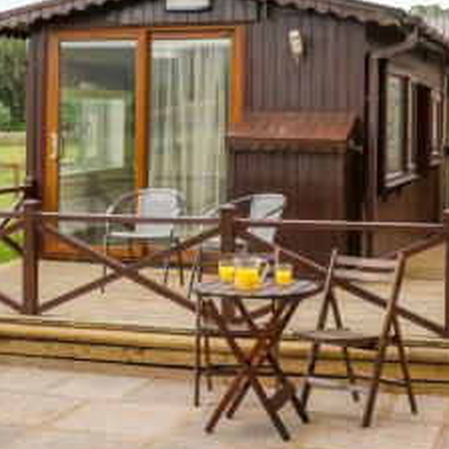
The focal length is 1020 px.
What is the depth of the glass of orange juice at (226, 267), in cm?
513.7
